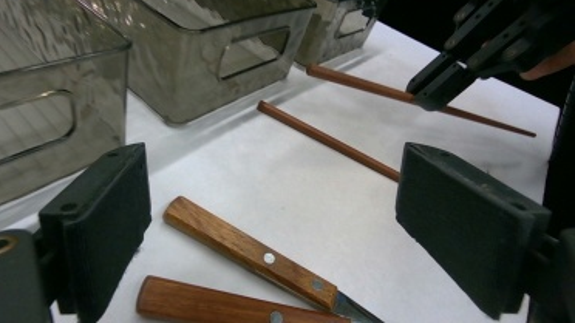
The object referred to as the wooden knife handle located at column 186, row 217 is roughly ten centimetres long.
